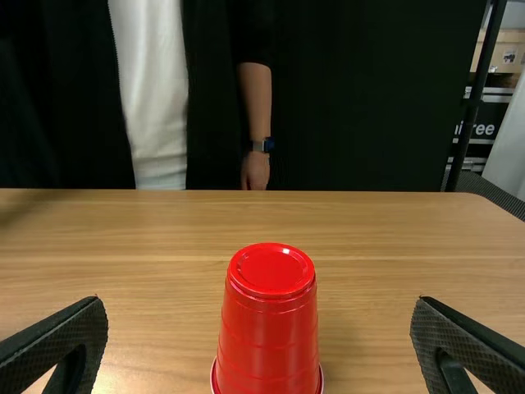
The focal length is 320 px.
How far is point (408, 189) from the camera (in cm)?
107.7
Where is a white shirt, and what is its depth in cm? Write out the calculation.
Location: (146, 25)
Endpoints: (121, 96), (187, 90)
Apparent size = sqrt((187 - 121)^2 + (96 - 90)^2) = 66 px
Real size ≈ 12.5 cm
Depth = focal length * real size / apparent size = 320 * 12.5 / 66 = 60.6 cm
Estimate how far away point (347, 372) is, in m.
0.275
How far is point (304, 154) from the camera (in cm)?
95.2
